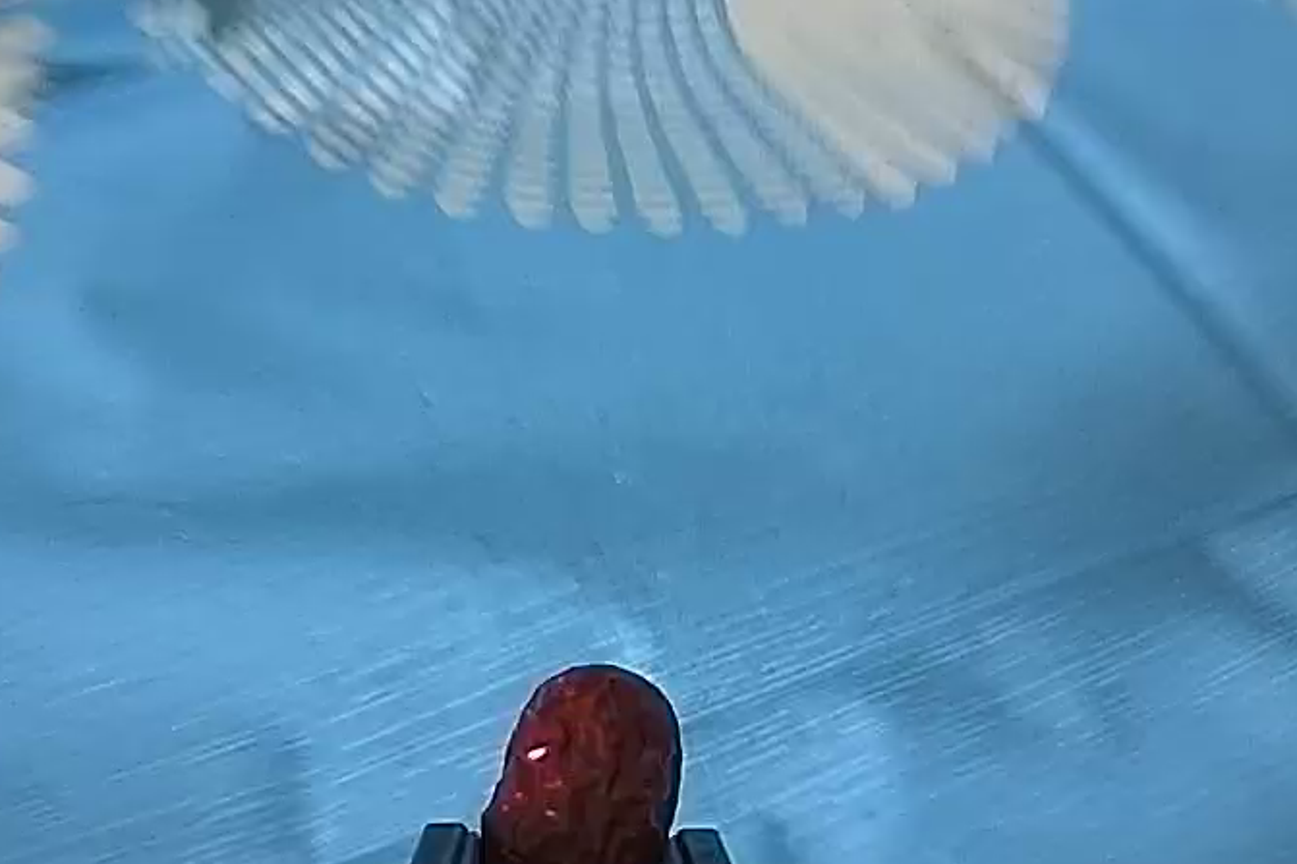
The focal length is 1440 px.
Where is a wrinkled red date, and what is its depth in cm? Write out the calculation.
Location: (594, 762)
Opposite edges: (502, 770), (669, 826)
Size in the image = √((669 − 502)² + (826 − 770)²) = 176 px
Actual size ≈ 1.8 cm
Distance = focal length × actual size / size in the image = 1440 × 1.8 / 176 = 14.7 cm
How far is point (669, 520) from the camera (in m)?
0.267
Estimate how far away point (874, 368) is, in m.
0.292
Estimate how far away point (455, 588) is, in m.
0.257
